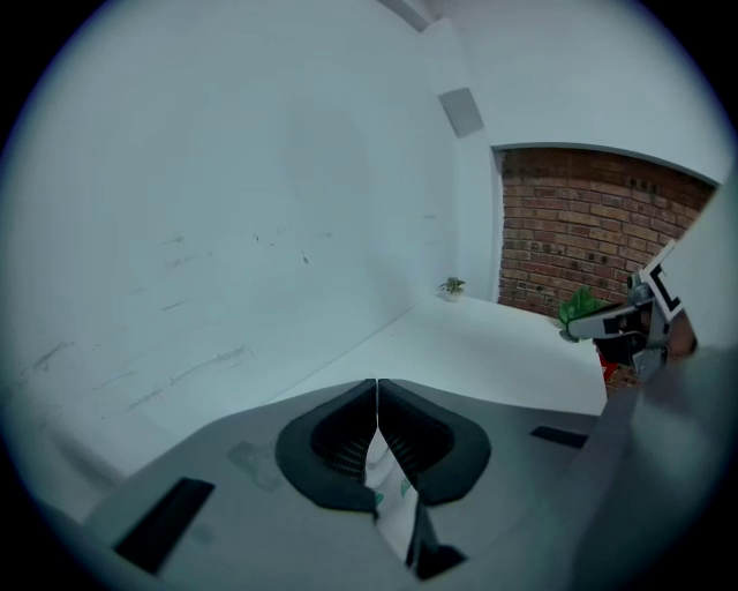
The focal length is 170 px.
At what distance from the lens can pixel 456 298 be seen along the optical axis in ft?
1.966

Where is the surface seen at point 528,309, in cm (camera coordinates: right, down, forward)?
(93.3, 8.2, 83.2)

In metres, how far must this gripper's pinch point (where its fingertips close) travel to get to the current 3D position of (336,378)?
0.297

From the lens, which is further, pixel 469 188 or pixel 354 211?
pixel 469 188

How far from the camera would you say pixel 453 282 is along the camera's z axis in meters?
0.591

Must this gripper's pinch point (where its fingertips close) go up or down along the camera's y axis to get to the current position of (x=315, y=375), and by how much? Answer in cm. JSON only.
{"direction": "down", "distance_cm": 13.0}

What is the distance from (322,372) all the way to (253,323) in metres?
0.194

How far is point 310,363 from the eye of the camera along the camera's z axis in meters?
0.367

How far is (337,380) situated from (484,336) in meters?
0.393

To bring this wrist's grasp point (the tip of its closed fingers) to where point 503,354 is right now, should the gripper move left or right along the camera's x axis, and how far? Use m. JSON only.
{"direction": "right", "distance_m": 0.309}

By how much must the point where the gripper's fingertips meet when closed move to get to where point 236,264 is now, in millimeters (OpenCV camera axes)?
(-220, -103, 125)

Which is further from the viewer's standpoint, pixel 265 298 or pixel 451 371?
pixel 451 371

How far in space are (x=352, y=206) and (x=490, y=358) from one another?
46.9 centimetres

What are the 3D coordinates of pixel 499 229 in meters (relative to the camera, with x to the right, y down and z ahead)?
(0.694, -0.362, 0.789)

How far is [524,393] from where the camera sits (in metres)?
0.252

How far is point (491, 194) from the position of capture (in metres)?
0.640

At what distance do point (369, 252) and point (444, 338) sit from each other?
0.298m

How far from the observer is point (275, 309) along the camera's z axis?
29.3cm

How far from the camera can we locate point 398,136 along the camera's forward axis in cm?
39.2

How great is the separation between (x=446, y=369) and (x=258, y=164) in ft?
1.725

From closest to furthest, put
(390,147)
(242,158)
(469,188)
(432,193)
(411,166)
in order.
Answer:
(242,158) → (390,147) → (411,166) → (432,193) → (469,188)

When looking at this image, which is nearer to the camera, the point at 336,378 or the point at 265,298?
the point at 265,298

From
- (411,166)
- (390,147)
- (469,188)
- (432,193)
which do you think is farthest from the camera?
(469,188)

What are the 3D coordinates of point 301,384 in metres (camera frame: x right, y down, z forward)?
(-0.155, 0.198, 0.350)

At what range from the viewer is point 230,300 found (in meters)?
0.237

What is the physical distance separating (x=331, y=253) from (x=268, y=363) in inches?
9.94

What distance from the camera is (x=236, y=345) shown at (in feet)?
0.834
